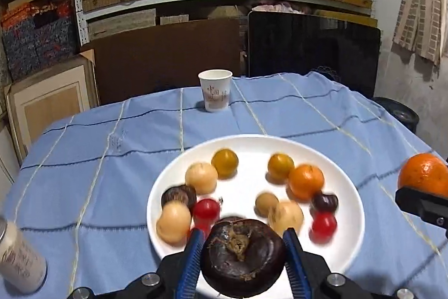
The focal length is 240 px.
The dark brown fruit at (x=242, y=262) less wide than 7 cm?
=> Yes.
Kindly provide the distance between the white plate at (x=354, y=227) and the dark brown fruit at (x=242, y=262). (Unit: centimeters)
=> 19.6
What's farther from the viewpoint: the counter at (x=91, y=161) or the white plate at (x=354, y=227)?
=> counter
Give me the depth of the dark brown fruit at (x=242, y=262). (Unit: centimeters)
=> 9.8
